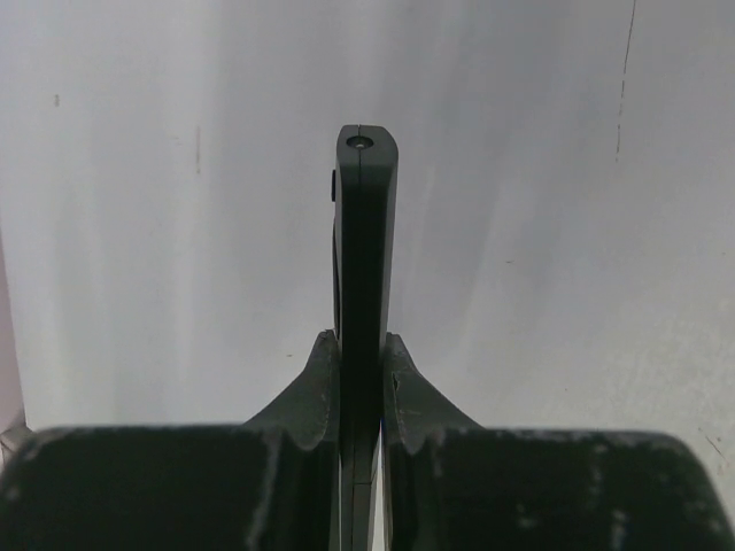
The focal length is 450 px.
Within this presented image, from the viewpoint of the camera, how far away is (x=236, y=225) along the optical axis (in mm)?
248

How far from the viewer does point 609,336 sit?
0.550ft

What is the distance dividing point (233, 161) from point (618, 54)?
181 mm

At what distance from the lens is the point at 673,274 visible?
153 millimetres

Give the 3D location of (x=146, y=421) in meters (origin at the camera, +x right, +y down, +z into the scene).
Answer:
(-0.171, 0.108, 0.338)

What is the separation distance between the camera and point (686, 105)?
0.141 m

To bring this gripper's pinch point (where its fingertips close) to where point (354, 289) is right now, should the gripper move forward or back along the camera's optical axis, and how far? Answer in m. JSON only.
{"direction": "back", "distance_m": 0.053}

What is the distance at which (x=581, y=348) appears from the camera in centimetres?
17.3

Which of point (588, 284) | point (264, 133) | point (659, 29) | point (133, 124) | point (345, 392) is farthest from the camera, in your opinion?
point (133, 124)

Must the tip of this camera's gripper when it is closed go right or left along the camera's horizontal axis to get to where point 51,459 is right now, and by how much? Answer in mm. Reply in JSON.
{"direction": "left", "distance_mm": 23}

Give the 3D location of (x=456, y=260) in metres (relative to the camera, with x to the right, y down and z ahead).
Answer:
(0.036, -0.008, 0.190)

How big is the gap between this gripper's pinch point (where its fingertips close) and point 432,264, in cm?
6.0

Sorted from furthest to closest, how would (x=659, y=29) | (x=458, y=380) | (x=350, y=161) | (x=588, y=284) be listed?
(x=458, y=380)
(x=588, y=284)
(x=659, y=29)
(x=350, y=161)

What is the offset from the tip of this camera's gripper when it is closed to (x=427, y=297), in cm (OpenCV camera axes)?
(2.7, -0.9, 5.1)

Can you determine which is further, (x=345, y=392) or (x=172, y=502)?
(x=345, y=392)

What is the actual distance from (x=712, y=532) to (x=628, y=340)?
15.2 centimetres

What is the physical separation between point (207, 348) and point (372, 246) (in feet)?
0.737

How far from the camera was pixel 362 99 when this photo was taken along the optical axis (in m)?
0.195

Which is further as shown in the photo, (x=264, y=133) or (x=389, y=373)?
(x=264, y=133)

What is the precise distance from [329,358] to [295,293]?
124 mm

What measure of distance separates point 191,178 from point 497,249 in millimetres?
179

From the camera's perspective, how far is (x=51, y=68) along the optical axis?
11.77 inches

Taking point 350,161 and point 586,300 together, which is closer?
point 350,161

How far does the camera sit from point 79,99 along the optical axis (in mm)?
292

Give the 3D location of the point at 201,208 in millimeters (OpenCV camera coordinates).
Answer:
(-98, -41, 259)

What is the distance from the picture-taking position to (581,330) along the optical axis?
6.77 inches

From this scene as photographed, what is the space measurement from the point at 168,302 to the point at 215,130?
0.392 feet
